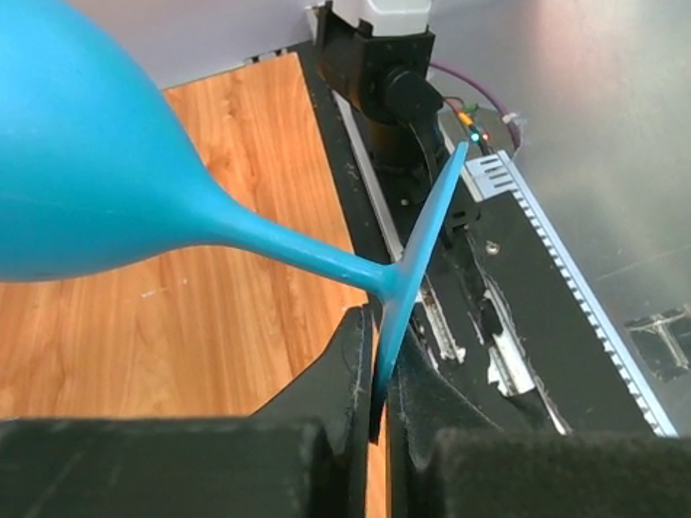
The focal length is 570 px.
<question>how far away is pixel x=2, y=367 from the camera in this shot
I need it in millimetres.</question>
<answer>477 millimetres.</answer>
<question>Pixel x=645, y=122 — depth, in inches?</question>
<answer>19.5 inches.</answer>
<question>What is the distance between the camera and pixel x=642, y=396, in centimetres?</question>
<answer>35.5 centimetres.</answer>
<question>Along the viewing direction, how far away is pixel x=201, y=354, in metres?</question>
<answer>0.446 metres.</answer>
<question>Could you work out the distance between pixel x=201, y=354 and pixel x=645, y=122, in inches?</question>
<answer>17.0 inches.</answer>
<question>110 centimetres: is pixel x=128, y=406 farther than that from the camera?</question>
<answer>No.</answer>
